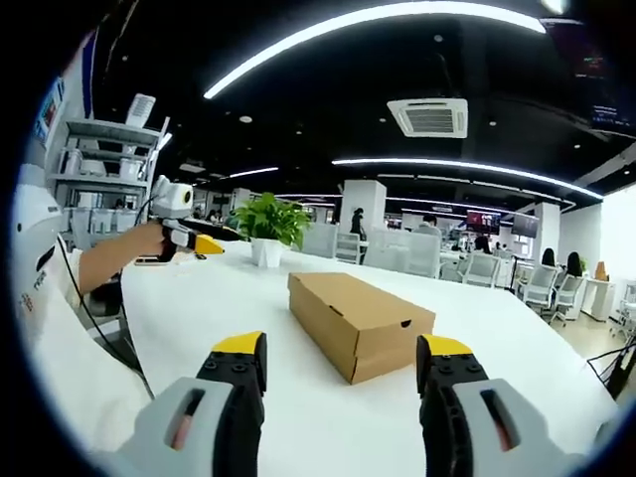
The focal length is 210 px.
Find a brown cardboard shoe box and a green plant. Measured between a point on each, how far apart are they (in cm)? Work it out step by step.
Brown cardboard shoe box: at (365, 328), depth ≈ 23.5 cm
Green plant: at (265, 218), depth ≈ 83.6 cm
Gap in the image plane ≈ 38.1 cm
Depth gap = 83.6 - 23.5 = 60.1 cm
Straight-line distance = sqrt(gap in the image plane^2 + depth gap^2) = sqrt(38.1^2 + 60.1^2) = 71.2 cm
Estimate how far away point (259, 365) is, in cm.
8.4
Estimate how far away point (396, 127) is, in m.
2.809
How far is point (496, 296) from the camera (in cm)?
72.8
